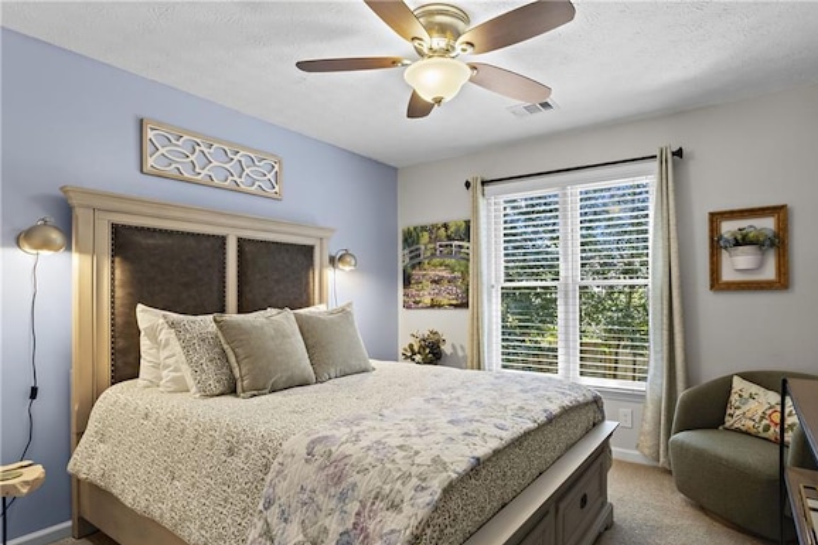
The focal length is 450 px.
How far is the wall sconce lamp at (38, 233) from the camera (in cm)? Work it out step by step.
Endpoints: (15, 239), (67, 239)
Real size ~ 24.9 cm
Size in the image = 67 - 15 = 52 px
Distance from the camera = focal length * real size / size in the image = 450 * 24.9 / 52 = 215.5 cm
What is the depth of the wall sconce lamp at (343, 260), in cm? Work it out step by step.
Endpoints: (329, 260), (357, 260)
Real size ~ 24.3 cm
Size in the image = 357 - 329 = 28 px
Distance from the camera = focal length * real size / size in the image = 450 * 24.3 / 28 = 390.5 cm
